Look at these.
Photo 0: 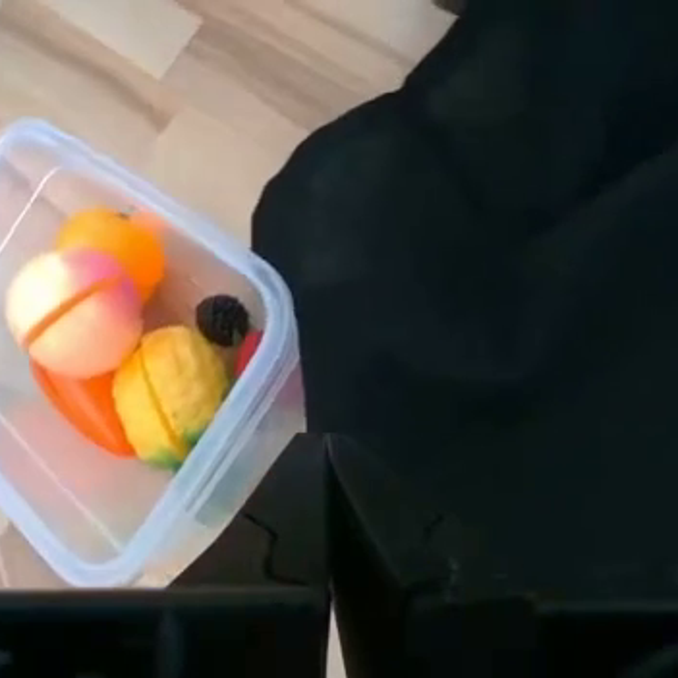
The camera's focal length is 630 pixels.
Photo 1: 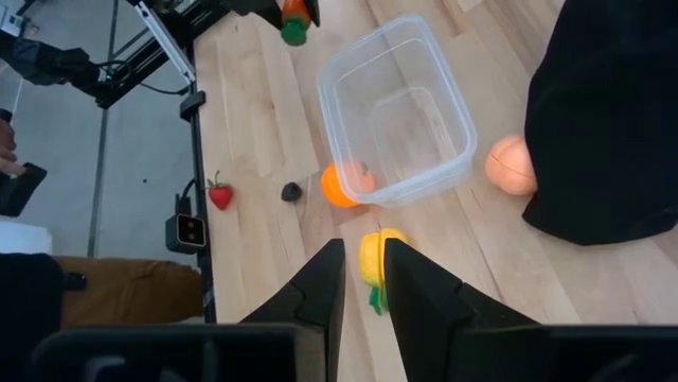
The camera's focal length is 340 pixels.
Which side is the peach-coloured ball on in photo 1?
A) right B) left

A) right

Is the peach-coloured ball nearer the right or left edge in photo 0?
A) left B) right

A) left

